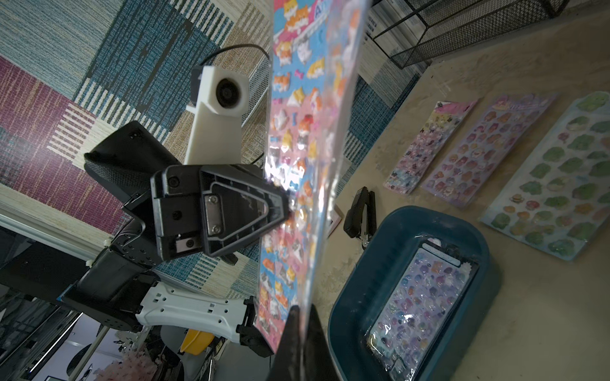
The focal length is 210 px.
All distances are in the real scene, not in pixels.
The distance from the point at column 437, row 321 to the point at column 107, row 195 is 0.812 m.
The point at column 431, row 236 has a depth from the camera of 0.357 m.
From the point at column 350, row 312 to the point at column 437, row 324 it is 0.135 m.
From the viewpoint of this photo, the point at column 107, row 195 is 0.605 m away.
The Euclidean distance from the point at column 431, row 236 to the point at column 200, row 223 measures 0.354 m.
The depth at the point at column 350, row 312 is 0.376 m.
